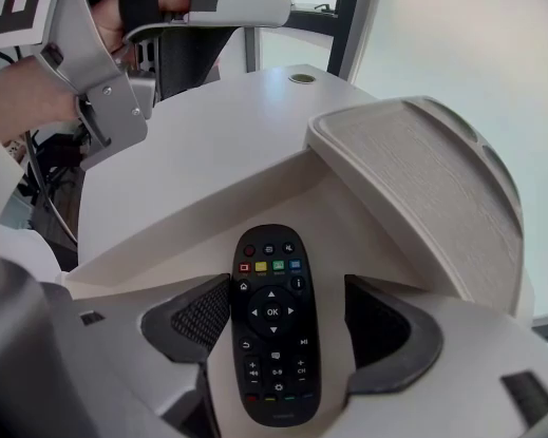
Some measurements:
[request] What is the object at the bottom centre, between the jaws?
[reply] It is a black remote control with several coloured buttons.
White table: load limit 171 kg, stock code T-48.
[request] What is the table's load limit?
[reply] The table's load limit is 171 kg.
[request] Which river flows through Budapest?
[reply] The Danube flows through Budapest.
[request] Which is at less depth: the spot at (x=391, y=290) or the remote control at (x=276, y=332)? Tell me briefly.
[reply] Looks like the spot at (x=391, y=290).
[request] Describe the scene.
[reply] A gripper's two jaws are positioned on either side of a black remote control lying in a pale container, which has a raised tray-like section with a grained surface on the right. The container is by a white table, and at the upper left a person's hand and arm are visible with another grey and white device.
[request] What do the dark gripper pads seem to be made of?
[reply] They seem to be made of black rubber or a similar soft plastic.
